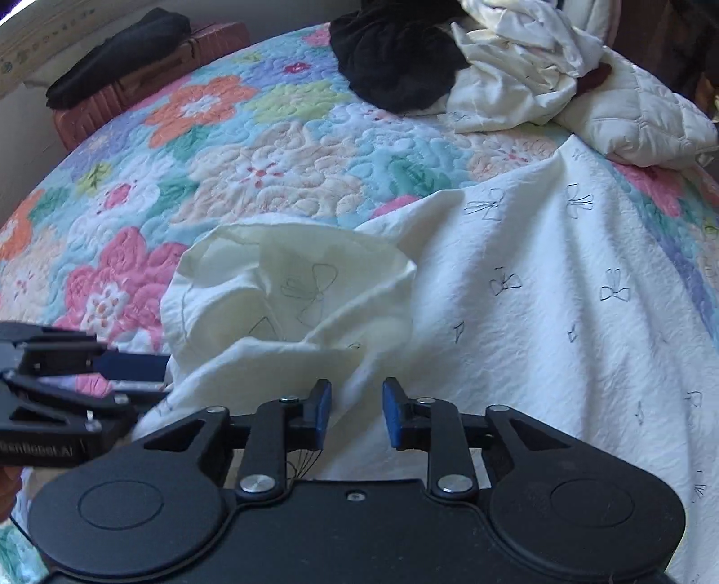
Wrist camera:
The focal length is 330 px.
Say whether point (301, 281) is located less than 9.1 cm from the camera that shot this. No.
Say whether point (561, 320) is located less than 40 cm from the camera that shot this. Yes.
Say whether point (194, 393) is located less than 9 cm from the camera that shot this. No.
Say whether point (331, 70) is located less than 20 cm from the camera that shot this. No.
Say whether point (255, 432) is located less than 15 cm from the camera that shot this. Yes.
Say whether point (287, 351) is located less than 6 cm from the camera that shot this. No.
